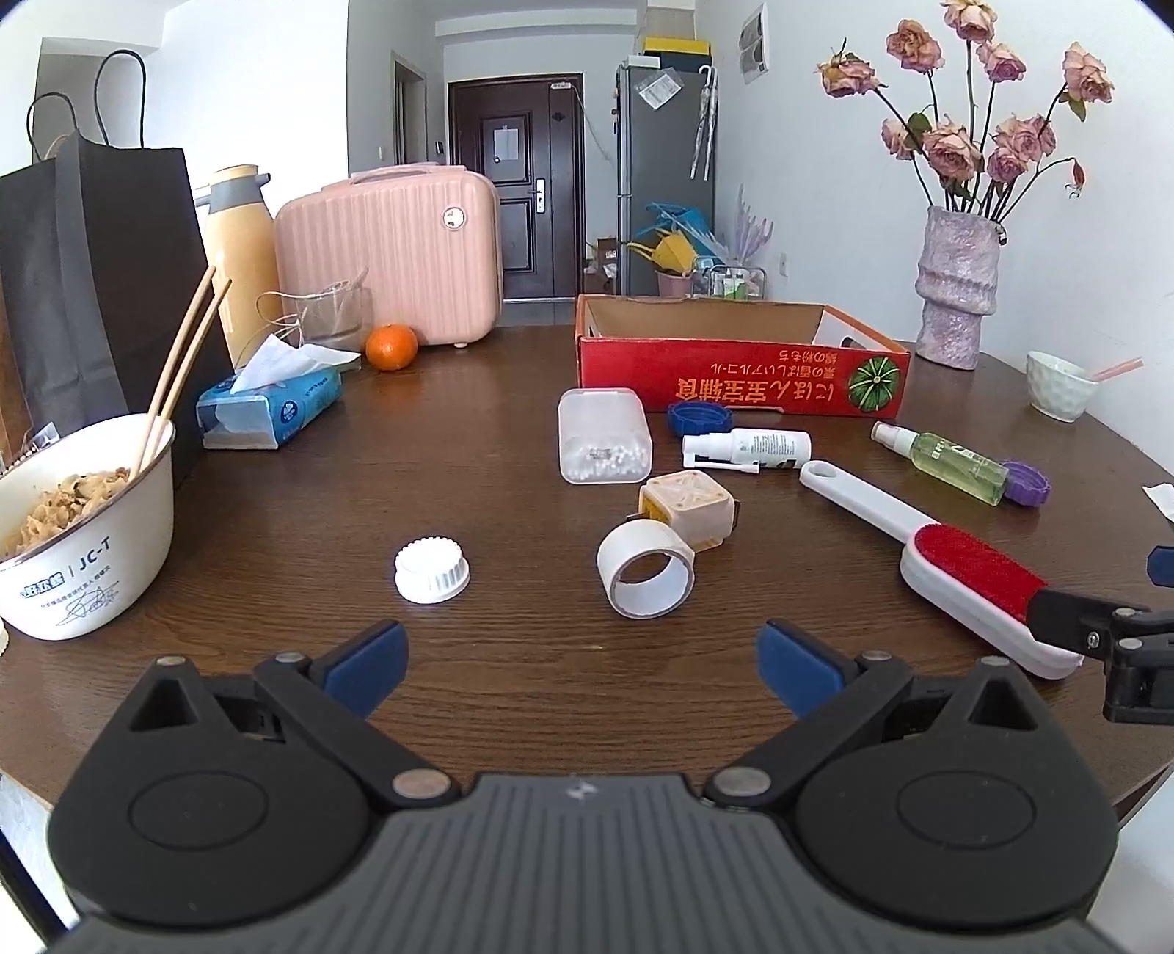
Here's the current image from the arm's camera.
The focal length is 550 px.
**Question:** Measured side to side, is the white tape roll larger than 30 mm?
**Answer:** yes

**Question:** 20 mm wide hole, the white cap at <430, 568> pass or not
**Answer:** no

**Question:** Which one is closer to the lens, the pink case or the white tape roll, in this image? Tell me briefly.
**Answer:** The closer one is the white tape roll.

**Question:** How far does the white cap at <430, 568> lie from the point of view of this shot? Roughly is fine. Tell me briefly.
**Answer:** Looks like 281 mm.

